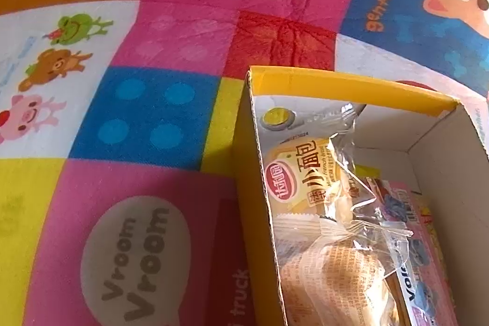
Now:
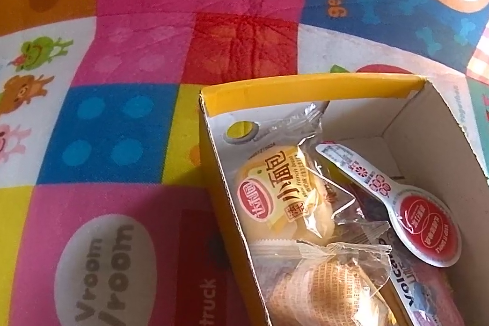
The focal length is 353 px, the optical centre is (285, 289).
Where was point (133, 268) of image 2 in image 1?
[166, 252]
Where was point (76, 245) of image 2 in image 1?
[108, 223]
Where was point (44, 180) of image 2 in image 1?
[77, 154]
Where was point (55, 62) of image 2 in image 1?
[94, 40]
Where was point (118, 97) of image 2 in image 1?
[159, 82]
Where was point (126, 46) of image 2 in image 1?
[168, 33]
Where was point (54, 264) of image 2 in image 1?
[83, 239]
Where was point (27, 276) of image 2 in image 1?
[52, 249]
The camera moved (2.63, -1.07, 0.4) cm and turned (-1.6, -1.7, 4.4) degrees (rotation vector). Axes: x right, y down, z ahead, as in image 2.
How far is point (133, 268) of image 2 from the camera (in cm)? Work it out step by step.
In image 1: (166, 252)
Lens distortion: too large to triangulate
Estimated depth: about 20.6 cm
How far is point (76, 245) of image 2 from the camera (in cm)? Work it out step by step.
In image 1: (108, 223)
Lens distortion: too large to triangulate
Estimated depth: about 20.0 cm
